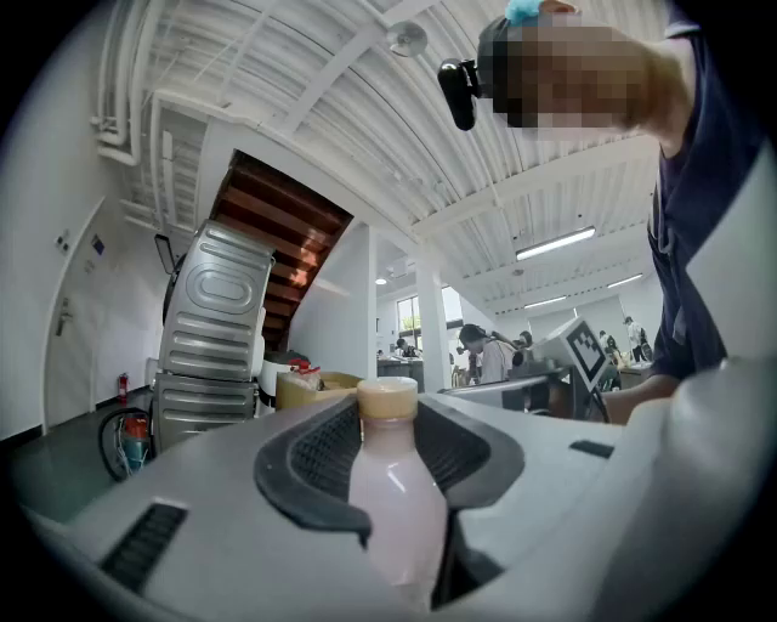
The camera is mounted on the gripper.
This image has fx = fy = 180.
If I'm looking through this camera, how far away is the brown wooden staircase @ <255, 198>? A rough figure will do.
I'd estimate 1285 mm.

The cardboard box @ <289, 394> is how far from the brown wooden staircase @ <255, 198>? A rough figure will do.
~1649 mm

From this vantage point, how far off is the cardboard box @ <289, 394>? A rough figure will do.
918 mm.

